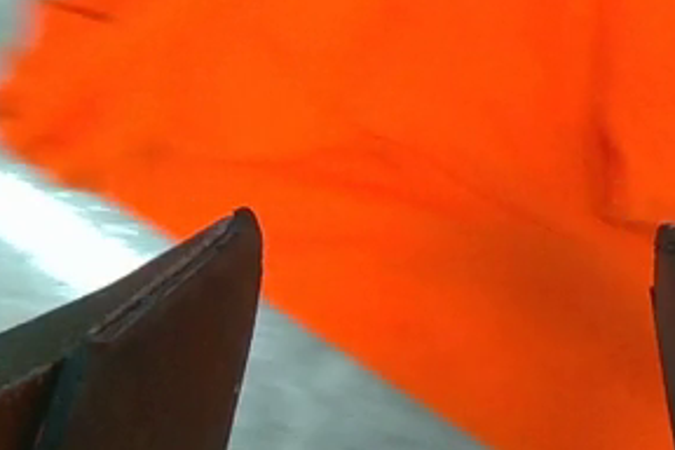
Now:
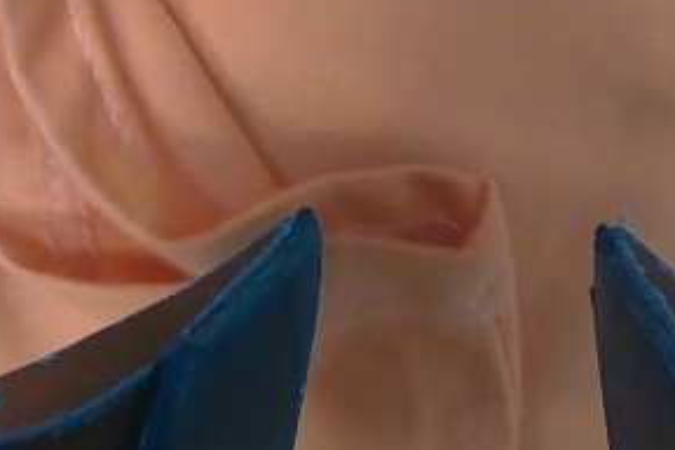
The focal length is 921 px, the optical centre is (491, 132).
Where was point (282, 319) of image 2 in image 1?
on the gripper
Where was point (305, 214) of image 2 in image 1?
on the gripper
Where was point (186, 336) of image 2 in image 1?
on the gripper
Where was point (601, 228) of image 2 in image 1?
on the gripper
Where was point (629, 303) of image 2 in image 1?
on the gripper
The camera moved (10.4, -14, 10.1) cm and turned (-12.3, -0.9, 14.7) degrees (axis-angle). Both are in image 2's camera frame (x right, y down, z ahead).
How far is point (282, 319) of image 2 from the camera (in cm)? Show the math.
In image 1: it moves with the camera, so can't triangulate
Estimated depth: about 12.3 cm
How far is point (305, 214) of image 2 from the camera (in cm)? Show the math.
In image 1: it moves with the camera, so can't triangulate
Estimated depth: about 15.6 cm
